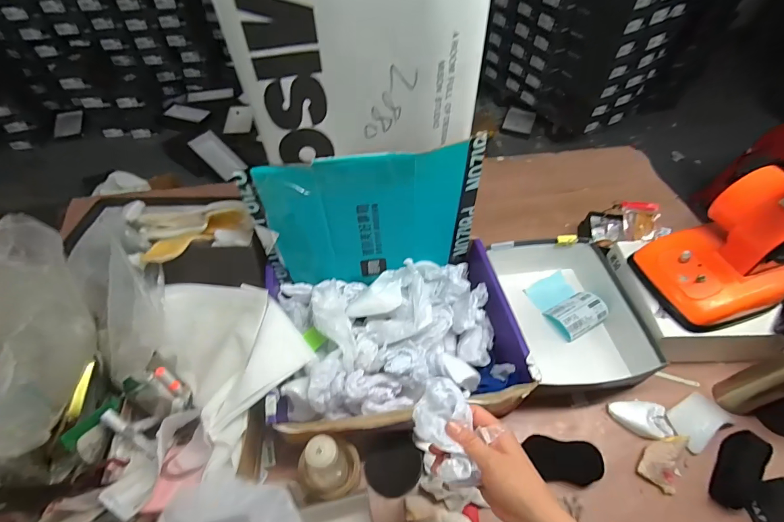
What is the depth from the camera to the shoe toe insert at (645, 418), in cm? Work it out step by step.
Edge pixels: (606, 406), (674, 434)
Actual span across the view ≈ 13.1 cm
Span in the image = √((674 - 606)² + (434 - 406)²) = 74 px
Focal length ≈ 380 px
Depth = focal length × actual span / span in the image = 380 × 13.1 / 74 = 67.3 cm
